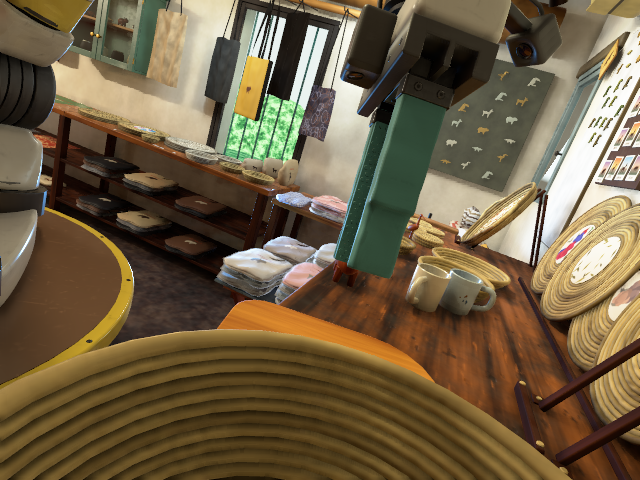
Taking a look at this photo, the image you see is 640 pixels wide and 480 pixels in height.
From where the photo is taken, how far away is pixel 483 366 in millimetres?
578

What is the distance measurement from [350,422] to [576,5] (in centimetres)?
258.2

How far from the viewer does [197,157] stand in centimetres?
234.4

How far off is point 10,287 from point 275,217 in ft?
6.083

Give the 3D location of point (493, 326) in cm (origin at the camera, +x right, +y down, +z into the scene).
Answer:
(32.3, 16.1, 74.4)

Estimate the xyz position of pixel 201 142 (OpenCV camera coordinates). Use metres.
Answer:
(-0.861, -0.708, 2.904)

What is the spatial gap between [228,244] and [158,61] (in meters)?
1.325

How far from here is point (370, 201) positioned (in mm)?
212

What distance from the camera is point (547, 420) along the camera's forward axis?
0.495 metres

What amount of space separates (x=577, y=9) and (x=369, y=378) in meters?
2.558

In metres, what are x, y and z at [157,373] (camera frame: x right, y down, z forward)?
(-0.081, 0.067, 0.200)

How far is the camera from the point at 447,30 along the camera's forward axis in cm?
19.3

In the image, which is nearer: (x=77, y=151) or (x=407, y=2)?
(x=407, y=2)

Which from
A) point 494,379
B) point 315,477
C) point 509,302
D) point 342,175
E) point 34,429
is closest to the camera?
point 34,429

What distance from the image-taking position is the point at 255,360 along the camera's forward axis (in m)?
0.234

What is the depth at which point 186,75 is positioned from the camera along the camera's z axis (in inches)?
112.08

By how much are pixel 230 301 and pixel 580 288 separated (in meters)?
1.945

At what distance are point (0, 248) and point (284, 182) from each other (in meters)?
2.072

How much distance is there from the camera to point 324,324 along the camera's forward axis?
51.6 cm

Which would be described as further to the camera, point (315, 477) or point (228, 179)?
point (228, 179)

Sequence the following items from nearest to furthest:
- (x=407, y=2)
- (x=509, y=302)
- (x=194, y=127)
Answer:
(x=407, y=2)
(x=509, y=302)
(x=194, y=127)

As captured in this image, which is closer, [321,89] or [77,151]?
[321,89]

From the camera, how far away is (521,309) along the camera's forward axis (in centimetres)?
89.9
